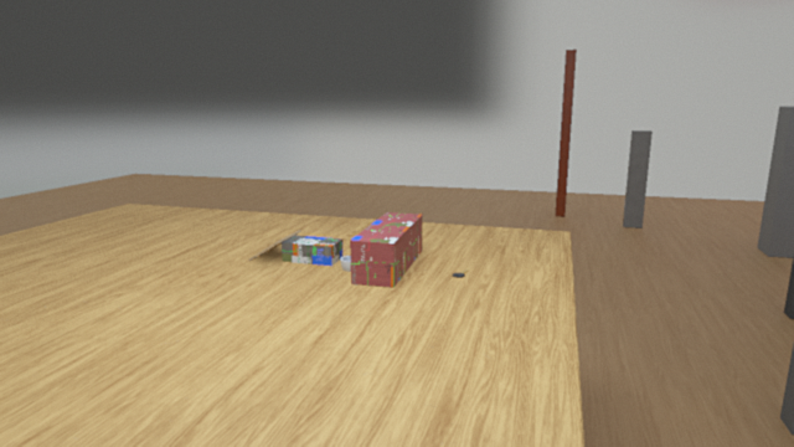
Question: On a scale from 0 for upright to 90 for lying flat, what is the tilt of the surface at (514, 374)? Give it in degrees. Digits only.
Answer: 90

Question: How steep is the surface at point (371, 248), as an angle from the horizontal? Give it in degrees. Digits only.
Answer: 90

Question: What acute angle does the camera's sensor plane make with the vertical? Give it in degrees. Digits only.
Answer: 13

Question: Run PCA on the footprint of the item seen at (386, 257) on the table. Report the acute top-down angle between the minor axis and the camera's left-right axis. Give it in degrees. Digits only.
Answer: 15

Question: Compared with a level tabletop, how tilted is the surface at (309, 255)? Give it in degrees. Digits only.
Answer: 90

